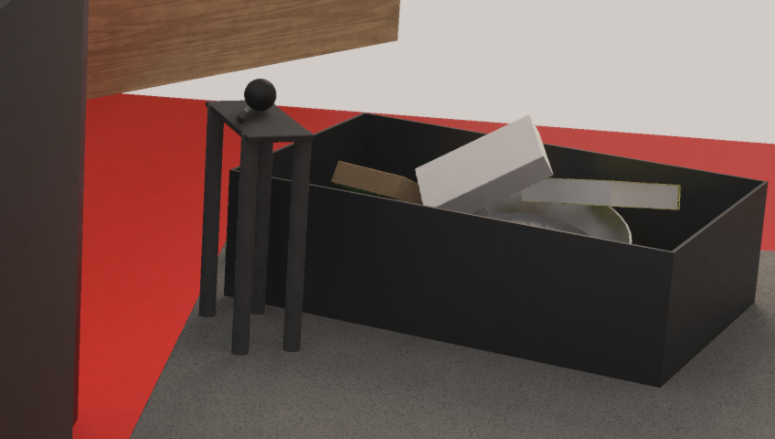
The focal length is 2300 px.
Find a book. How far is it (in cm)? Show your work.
Location: (604, 193)
Opposite edges: (524, 188), (679, 197)
Size in the image = sqrt((679 - 524)^2 + (197 - 188)^2) = 155 px
True size ≈ 20.7 cm
Depth = focal length * true size / size in the image = 2300 * 20.7 / 155 = 307.2 cm
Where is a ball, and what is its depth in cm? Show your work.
Location: (260, 94)
Opposite edges: (244, 94), (276, 94)
Size in the image = 276 - 244 = 32 px
True size ≈ 3.9 cm
Depth = focal length * true size / size in the image = 2300 * 3.9 / 32 = 280.3 cm
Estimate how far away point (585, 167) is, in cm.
317.5
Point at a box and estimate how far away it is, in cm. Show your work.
Location: (485, 169)
Opposite edges: (422, 201), (542, 144)
Size in the image = sqrt((542 - 422)^2 + (201 - 144)^2) = 133 px
True size ≈ 17.0 cm
Depth = focal length * true size / size in the image = 2300 * 17.0 / 133 = 294.0 cm
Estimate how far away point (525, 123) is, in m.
3.00
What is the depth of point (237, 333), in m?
2.78
